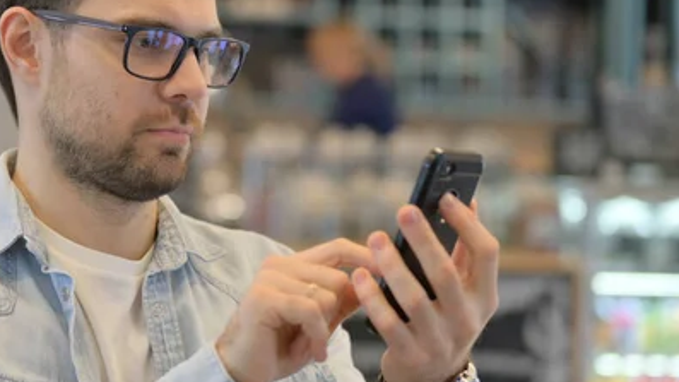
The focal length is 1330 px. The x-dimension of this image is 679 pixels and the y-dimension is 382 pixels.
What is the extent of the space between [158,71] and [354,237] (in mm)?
3091

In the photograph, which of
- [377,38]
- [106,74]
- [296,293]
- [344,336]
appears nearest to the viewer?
[296,293]

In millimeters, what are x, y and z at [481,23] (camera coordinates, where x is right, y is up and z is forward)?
(897, 1059, 8381)

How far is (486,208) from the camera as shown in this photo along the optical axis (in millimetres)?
4788

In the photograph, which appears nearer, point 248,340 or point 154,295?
point 248,340

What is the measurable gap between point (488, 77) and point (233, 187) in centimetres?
329

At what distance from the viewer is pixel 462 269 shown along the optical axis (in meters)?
1.31

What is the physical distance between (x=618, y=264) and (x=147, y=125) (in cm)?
388

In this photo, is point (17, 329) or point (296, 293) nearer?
point (296, 293)

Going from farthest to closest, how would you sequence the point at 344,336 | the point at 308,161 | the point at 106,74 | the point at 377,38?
the point at 377,38
the point at 308,161
the point at 344,336
the point at 106,74

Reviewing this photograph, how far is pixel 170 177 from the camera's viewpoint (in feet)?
4.89

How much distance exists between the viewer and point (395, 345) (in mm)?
1288

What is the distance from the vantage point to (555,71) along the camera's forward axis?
837 centimetres

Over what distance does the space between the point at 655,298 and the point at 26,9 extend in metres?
3.98

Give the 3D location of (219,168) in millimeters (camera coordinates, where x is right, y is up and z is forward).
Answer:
(-501, 93, 5532)

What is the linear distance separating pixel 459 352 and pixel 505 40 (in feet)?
23.5

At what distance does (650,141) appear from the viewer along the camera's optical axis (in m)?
5.99

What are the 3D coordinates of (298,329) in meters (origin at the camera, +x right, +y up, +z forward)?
(-0.04, -0.13, 1.29)

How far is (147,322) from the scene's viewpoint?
1553 mm

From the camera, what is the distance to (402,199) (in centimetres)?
448

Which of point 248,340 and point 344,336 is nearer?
point 248,340

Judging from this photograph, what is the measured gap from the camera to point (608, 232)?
510cm

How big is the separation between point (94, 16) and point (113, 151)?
0.51 ft
